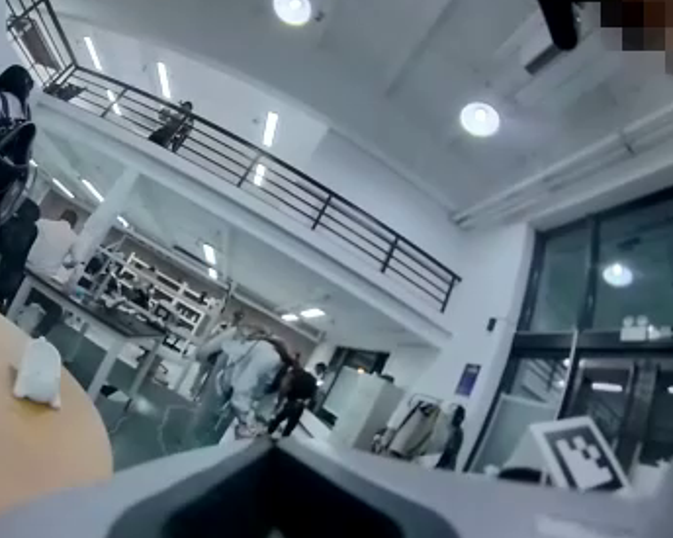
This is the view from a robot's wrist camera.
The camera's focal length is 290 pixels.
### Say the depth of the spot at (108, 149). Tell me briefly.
The estimated depth of the spot at (108, 149) from the camera is 105.5 inches.

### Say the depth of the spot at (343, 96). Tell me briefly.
The estimated depth of the spot at (343, 96) from the camera is 161.2 inches.

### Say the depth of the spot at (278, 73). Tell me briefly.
The estimated depth of the spot at (278, 73) from the camera is 148.9 inches.

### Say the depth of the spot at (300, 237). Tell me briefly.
The estimated depth of the spot at (300, 237) from the camera is 137.5 inches.

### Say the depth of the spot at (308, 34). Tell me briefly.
The estimated depth of the spot at (308, 34) from the camera is 139.0 inches.

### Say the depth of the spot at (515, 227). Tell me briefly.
The estimated depth of the spot at (515, 227) from the camera is 166.9 inches.

